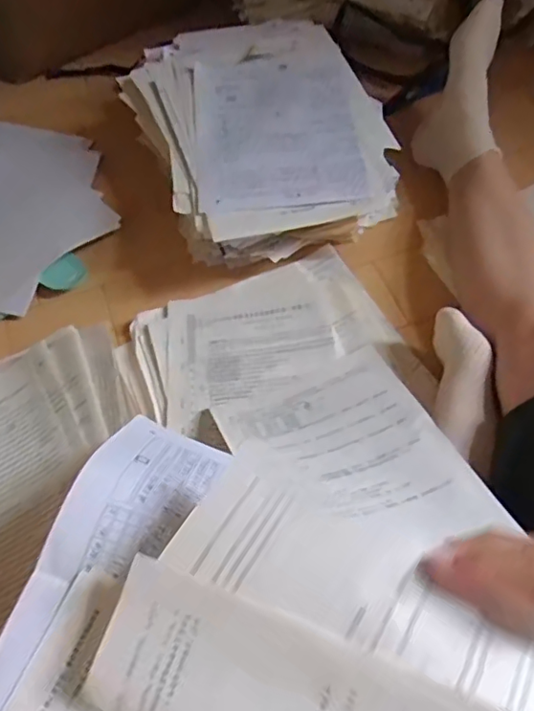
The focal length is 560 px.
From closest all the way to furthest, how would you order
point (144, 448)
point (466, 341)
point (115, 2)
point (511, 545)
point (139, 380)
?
1. point (511, 545)
2. point (144, 448)
3. point (466, 341)
4. point (139, 380)
5. point (115, 2)

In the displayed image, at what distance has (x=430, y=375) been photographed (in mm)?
600

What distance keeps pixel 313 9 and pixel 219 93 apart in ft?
0.849

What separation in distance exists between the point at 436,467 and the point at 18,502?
395 millimetres

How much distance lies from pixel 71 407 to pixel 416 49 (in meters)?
0.713

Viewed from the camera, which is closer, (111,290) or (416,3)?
(111,290)

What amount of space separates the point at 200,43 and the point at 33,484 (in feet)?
2.034

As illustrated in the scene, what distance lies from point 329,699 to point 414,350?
1.327 feet

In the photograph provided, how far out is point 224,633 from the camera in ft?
1.013

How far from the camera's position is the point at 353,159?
648 mm

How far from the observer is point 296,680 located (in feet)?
0.969

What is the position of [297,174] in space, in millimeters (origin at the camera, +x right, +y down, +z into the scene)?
(35, -207, 640)

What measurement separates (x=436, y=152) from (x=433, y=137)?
0.023 m

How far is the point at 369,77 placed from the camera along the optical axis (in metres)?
0.871

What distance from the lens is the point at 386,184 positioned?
0.624 m

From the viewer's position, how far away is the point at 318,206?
61.8 cm

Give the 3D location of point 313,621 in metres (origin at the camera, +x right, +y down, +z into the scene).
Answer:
(0.025, 0.142, 0.300)

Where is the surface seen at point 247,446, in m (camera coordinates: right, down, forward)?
(-0.018, 0.085, 0.526)

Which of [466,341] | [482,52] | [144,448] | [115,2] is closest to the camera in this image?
[144,448]

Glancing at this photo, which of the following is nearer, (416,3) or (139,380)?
(139,380)

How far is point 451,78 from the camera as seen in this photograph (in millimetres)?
711

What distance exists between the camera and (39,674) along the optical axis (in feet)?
1.071

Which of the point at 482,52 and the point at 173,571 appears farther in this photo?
the point at 482,52
